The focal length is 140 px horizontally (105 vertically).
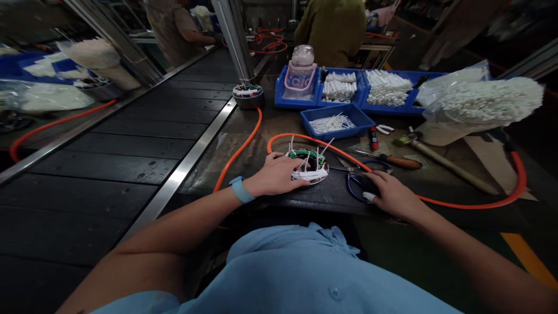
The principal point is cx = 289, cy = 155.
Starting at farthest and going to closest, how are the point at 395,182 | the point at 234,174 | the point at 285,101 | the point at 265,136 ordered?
the point at 285,101
the point at 265,136
the point at 234,174
the point at 395,182

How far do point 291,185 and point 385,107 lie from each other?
51.5 centimetres

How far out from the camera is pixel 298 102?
0.513m

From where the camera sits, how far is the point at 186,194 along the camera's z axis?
35.7 centimetres

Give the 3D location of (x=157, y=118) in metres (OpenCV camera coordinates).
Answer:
(-0.517, -0.194, 0.534)

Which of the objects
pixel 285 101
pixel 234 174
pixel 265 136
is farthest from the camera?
pixel 285 101

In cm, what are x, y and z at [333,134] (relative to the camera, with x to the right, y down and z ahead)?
(12.9, -8.2, 40.0)

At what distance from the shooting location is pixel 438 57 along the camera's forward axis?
1818mm

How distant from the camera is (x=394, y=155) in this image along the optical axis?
0.424 meters

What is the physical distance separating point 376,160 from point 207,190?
47.1 centimetres

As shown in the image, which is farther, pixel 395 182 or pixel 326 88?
pixel 326 88

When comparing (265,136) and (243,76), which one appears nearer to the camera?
(265,136)

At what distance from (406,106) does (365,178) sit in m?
0.388

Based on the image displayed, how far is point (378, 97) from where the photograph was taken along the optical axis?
0.466 m

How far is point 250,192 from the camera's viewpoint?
8.81 inches

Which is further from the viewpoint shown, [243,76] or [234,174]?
[243,76]

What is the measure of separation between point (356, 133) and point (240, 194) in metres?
0.394

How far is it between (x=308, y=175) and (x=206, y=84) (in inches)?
32.70

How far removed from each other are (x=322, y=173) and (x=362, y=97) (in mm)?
417

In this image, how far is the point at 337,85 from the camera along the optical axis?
510 millimetres

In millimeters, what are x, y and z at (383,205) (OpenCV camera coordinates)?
(192, 135, 280)

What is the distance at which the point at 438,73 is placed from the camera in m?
0.512

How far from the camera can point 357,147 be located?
1.431ft
